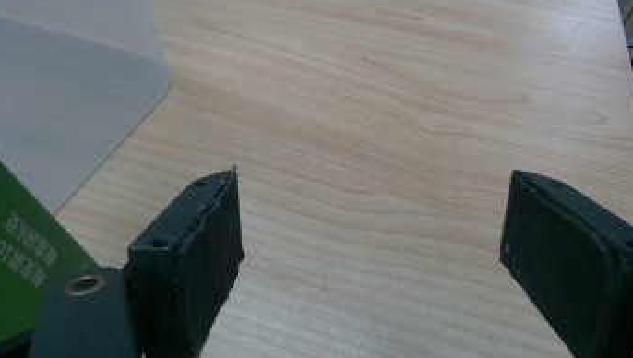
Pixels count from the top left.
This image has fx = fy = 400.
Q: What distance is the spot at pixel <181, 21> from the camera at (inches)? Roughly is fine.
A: 11 in.
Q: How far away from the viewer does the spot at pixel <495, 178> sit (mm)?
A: 188 mm.
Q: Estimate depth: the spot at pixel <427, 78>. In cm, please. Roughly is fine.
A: 23 cm.
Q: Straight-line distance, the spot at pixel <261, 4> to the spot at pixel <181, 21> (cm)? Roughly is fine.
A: 6 cm.
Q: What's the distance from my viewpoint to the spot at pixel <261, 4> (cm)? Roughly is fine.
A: 28 cm.
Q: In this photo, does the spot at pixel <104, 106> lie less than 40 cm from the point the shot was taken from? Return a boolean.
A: True
